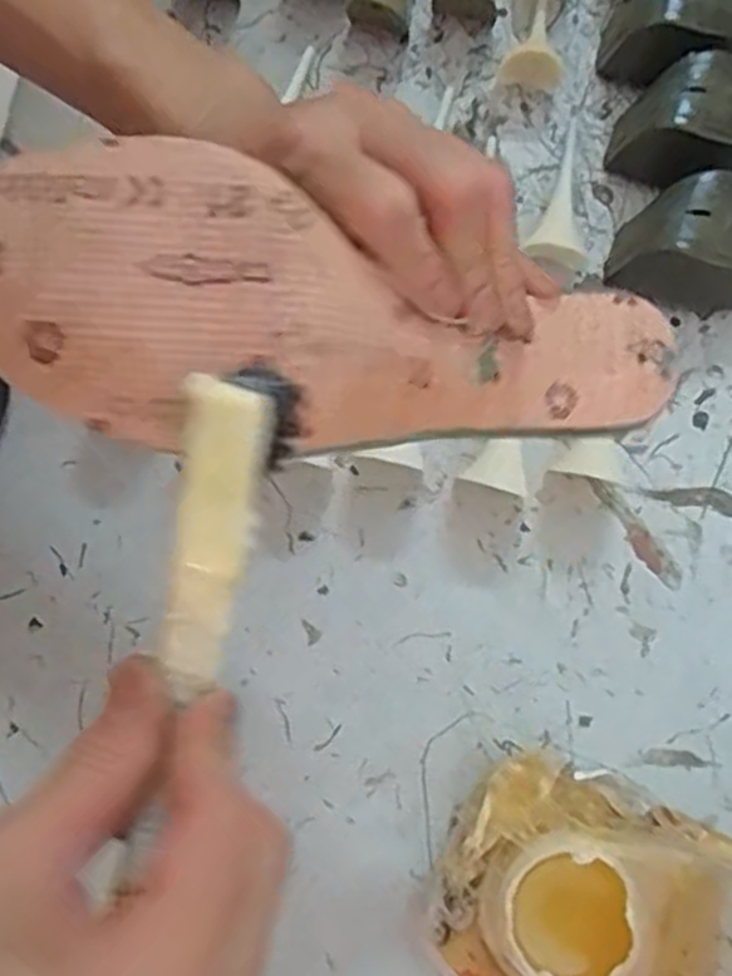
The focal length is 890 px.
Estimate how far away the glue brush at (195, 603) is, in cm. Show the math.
Opposite edges: (240, 369), (138, 882)
True size across the line of sight: about 14.2 cm
Size in pixels = sqrt((240 - 138)^2 + (882 - 369)^2) = 523 px
Distance = focal length * true size / size in pixels = 890 * 14.2 / 523 = 24.2 cm
